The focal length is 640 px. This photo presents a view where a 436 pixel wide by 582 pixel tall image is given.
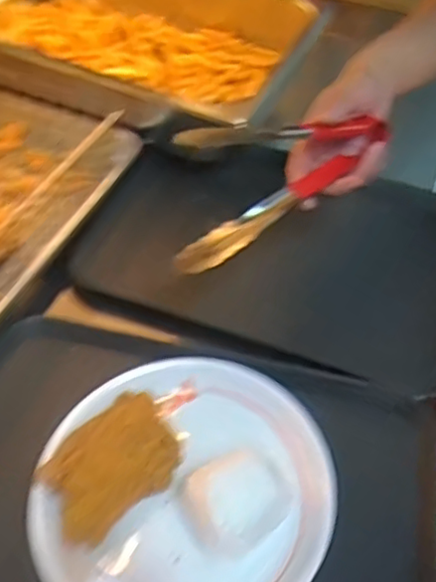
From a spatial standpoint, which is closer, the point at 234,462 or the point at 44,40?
the point at 234,462

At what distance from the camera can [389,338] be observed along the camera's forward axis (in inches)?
30.95

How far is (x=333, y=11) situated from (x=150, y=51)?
1.507 feet

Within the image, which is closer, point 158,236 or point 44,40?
point 158,236

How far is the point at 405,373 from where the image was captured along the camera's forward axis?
783mm

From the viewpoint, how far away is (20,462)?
56.5 centimetres

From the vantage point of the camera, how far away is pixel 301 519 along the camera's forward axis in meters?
0.497

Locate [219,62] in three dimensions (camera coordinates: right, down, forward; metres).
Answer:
(0.002, -0.314, 0.853)

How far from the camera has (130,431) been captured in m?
0.494

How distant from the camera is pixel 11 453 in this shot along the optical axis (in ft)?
1.847

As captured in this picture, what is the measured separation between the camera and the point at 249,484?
0.481m

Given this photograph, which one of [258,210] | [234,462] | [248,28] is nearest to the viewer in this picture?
[234,462]

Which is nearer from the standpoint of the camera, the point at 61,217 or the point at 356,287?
the point at 61,217

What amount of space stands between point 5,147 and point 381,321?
1.613 feet

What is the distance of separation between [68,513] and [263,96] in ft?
1.973

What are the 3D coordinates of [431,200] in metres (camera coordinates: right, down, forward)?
(0.258, -0.109, 0.748)

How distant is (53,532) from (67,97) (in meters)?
0.465

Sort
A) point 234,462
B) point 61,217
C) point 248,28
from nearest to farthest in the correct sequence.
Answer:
point 234,462
point 61,217
point 248,28

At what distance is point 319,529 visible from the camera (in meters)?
0.490

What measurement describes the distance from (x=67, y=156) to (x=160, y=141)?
0.363ft

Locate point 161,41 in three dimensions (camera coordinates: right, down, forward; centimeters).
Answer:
(-8.0, -35.0, 87.4)

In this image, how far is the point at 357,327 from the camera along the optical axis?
799 mm

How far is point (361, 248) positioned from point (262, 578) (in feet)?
1.351
